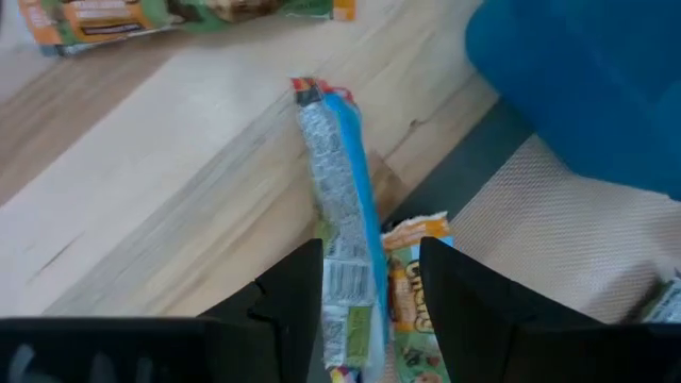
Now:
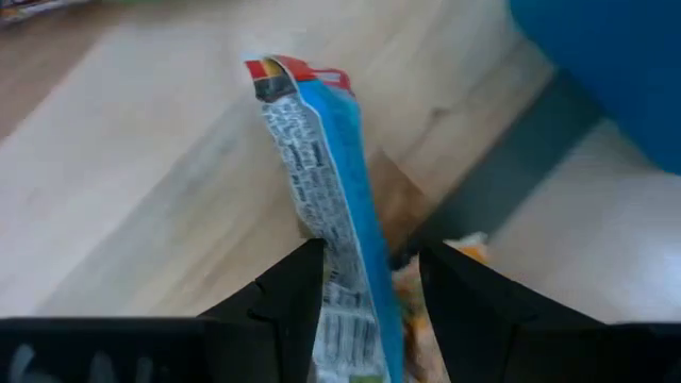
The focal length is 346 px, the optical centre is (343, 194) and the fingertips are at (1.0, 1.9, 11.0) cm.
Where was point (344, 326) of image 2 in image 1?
[345, 271]
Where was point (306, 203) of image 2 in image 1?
[323, 177]
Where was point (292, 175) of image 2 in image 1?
[313, 157]
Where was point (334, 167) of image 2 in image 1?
[346, 152]
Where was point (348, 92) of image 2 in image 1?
[352, 103]
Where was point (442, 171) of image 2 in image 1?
[415, 165]
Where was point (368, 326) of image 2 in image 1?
[363, 270]
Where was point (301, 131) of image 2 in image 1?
[324, 127]
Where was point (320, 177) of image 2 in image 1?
[335, 158]
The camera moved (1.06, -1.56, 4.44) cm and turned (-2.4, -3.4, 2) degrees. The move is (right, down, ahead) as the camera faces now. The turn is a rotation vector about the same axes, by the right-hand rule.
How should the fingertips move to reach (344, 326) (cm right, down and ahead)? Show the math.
Same point in image 1: (345, 271)
Lens distortion: small
With the camera's turn undone = (345, 271) rotated by (2.4, 3.4, -2) degrees = (368, 256)
Shift in y = 256 - 326 = -70 px
Pixels from centre = 256 - 194 = 62 px
Depth = (focal length · move down - pixels from centre · move ahead) / shift = (346 · (-1.56) - 62 · 4.44) / (-70) = (-539.76 - 275.28) / (-70) = -815.04 / (-70) = 11.6 cm
Right of the camera = (x - centre x) · depth / focal length = (344 - 343) · 11.6 / 346 = 0.0 cm
Down from the camera = (y - centre y) · depth / focal length = (326 - 194) · 11.6 / 346 = 4.4 cm
Offset = (right, down, depth) - fingertips = (0.0, 4.4, 11.6) - (1.0, 1.9, 11.0) = (-1.0, 2.5, 0.6) cm
Would the fingertips close on that exact spot? no
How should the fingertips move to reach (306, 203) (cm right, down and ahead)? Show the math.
Same point in image 1: (323, 177)
Lens distortion: small
With the camera's turn undone = (323, 177) rotated by (2.4, 3.4, -2) degrees = (343, 163)
Shift in y = 163 - 203 = -40 px
Pixels from centre = 163 - 194 = -31 px
Depth = (focal length · move down - pixels from centre · move ahead) / shift = (346 · (-1.56) - (-31) · 4.44) / (-40) = (-539.76 - (-137.64)) / (-40) = -402.12 / (-40) = 10.1 cm
Right of the camera = (x - centre x) · depth / focal length = (306 - 343) · 10.1 / 346 = -1.1 cm
Down from the camera = (y - centre y) · depth / focal length = (203 - 194) · 10.1 / 346 = 0.3 cm
Offset = (right, down, depth) - fingertips = (-1.1, 0.3, 10.1) - (1.0, 1.9, 11.0) = (-2.1, -1.6, -0.9) cm
Would the fingertips close on that exact spot? no
